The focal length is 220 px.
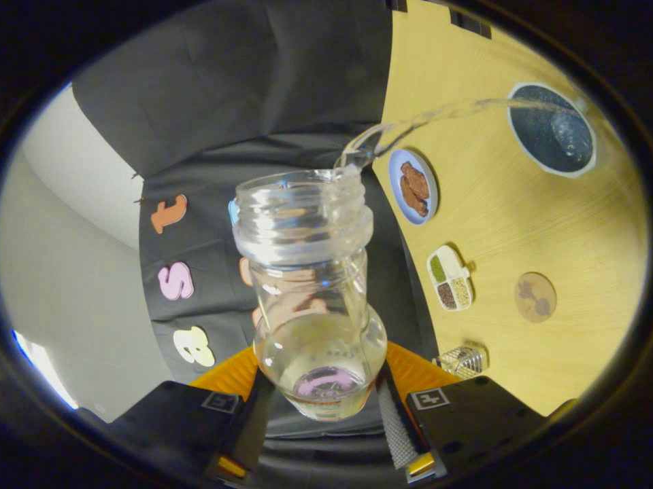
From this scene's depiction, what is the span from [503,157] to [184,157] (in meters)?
1.435

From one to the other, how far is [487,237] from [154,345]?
71.62 inches

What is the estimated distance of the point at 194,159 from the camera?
1.036m

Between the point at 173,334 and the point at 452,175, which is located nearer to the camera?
the point at 452,175

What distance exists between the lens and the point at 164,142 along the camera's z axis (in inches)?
35.36

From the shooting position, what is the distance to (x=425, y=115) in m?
0.321

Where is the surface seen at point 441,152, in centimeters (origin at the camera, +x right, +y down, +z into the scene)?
(20.3, -19.2, 33.0)

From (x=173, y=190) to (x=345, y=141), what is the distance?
3.321ft

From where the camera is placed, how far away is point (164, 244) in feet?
3.176

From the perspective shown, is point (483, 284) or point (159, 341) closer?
point (483, 284)

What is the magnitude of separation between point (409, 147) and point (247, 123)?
2.870 ft

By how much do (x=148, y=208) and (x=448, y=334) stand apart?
5.353 ft

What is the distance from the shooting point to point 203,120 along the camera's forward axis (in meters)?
0.846

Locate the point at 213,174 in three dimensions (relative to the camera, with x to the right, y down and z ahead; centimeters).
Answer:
(-58.8, -42.6, 100.5)

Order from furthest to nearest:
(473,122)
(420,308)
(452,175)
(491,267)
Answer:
1. (420,308)
2. (452,175)
3. (491,267)
4. (473,122)

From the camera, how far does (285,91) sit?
758mm

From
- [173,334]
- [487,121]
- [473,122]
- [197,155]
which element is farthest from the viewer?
[197,155]

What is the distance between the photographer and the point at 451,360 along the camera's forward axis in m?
0.351

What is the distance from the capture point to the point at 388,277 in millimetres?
735

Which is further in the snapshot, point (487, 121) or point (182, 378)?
point (182, 378)

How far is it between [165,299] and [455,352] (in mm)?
1209

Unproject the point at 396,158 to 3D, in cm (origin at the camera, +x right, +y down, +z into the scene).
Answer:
(16.9, -24.1, 48.6)

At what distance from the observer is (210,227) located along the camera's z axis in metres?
0.936
